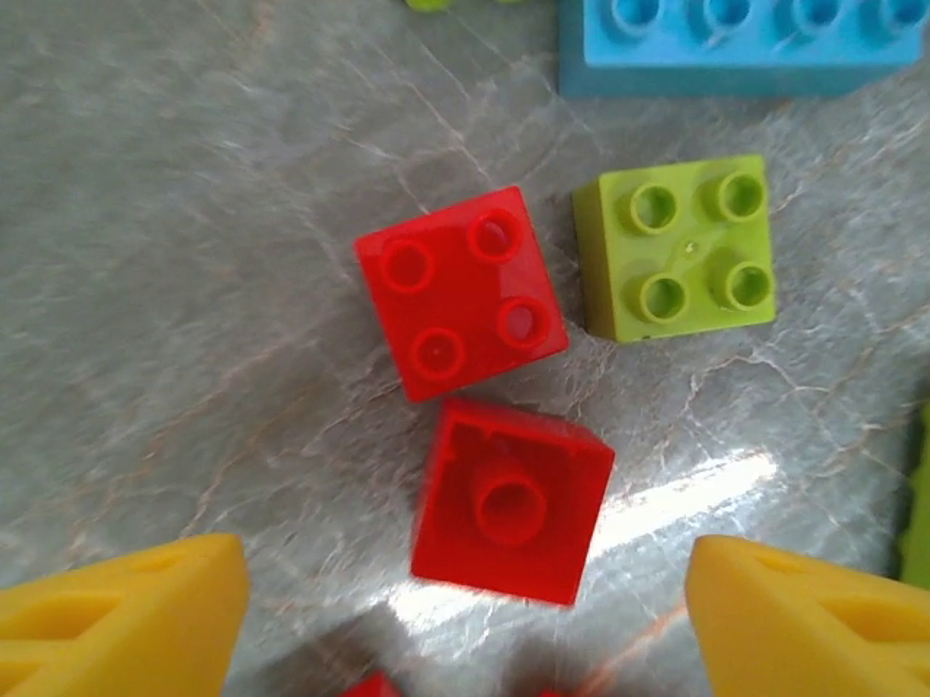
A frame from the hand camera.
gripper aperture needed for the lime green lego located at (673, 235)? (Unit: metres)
0.035
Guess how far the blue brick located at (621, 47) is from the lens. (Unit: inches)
4.0
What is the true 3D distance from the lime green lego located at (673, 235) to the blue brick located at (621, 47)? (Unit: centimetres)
3.5
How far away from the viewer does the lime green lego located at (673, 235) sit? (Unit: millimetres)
105
